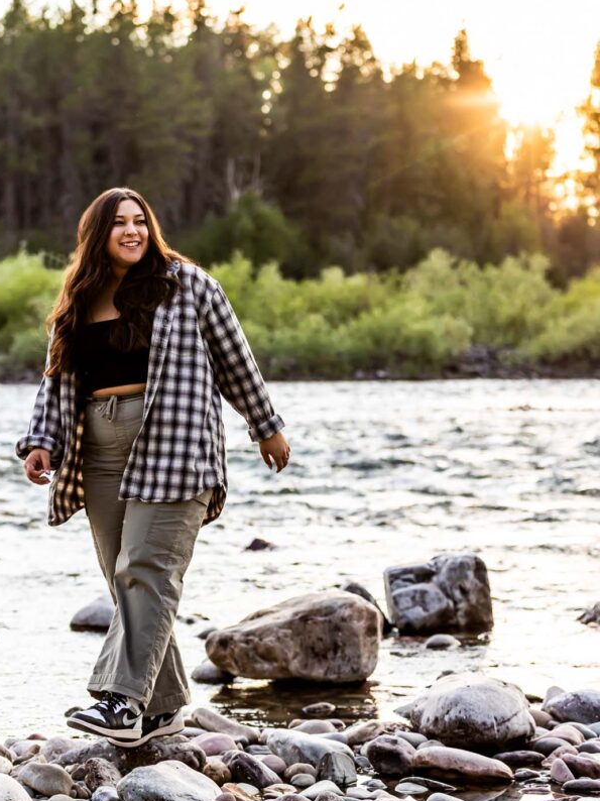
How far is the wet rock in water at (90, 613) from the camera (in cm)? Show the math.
Endpoints: (72, 617), (112, 617)
Real size ≈ 20.7 cm
Size in the image = 112 - 72 = 40 px
Focal length ≈ 1410 px
Distance from the camera = focal length * real size / size in the image = 1410 * 20.7 / 40 = 729.7 cm
